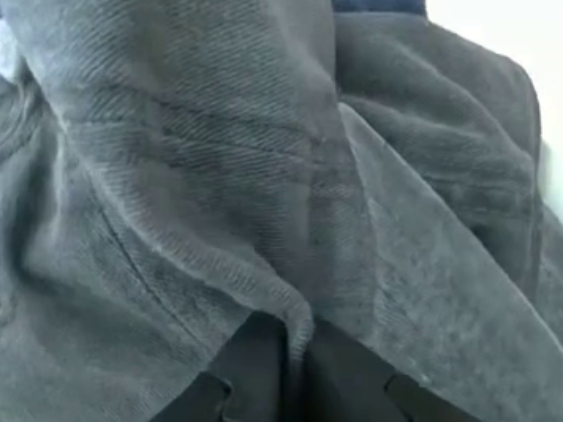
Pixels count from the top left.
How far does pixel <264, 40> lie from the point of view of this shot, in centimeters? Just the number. 11.5
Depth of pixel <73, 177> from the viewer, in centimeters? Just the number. 11.1
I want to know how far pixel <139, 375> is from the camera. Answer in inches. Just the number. 4.2
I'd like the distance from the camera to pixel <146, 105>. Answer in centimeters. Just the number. 10.7
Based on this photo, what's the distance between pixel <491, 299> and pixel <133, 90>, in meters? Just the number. 0.093
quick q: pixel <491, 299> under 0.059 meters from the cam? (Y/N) N.
